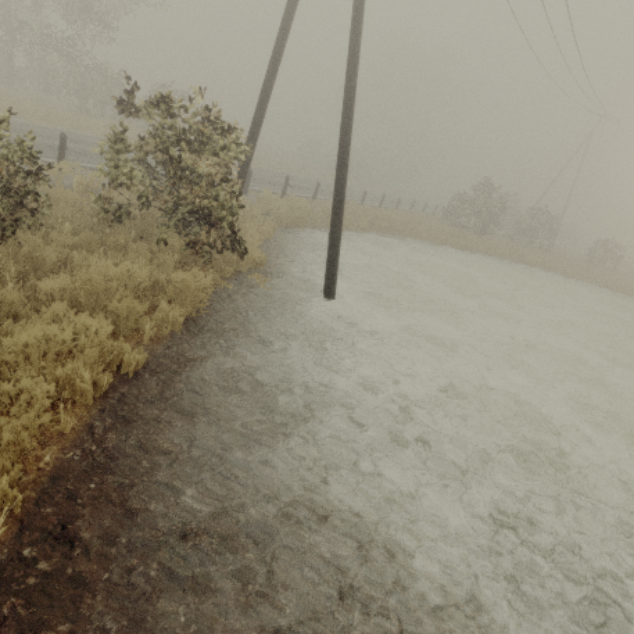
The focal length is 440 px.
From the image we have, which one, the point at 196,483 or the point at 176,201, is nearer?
the point at 196,483

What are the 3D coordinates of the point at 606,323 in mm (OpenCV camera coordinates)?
(11348, 223, 18618)

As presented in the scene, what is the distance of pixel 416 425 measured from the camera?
20.8 ft

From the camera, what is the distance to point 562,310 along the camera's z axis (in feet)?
60.2

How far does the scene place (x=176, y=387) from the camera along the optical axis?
507 cm

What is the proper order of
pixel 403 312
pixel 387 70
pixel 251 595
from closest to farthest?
pixel 251 595
pixel 403 312
pixel 387 70

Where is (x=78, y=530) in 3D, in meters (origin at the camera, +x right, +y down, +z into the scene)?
(-1.74, 1.54, 3.13)

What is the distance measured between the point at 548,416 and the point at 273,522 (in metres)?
6.21

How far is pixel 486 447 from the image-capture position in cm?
648

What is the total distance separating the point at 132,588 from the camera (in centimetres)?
294

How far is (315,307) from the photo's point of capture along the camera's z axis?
9183mm

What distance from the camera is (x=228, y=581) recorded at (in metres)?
3.26

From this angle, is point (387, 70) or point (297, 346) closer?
point (297, 346)

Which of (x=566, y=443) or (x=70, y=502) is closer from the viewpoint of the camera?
(x=70, y=502)

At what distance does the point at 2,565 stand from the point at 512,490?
17.5 feet

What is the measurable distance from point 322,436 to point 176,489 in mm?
1955

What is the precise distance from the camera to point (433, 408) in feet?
22.9

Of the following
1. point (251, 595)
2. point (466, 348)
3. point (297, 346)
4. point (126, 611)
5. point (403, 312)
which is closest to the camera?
point (126, 611)

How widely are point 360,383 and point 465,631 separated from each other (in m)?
3.53

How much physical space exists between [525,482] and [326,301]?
5.09 metres

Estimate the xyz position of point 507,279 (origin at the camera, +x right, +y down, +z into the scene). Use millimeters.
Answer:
(8540, -1755, 20968)

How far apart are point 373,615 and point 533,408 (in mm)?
5996

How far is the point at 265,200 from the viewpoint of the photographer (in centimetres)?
1592
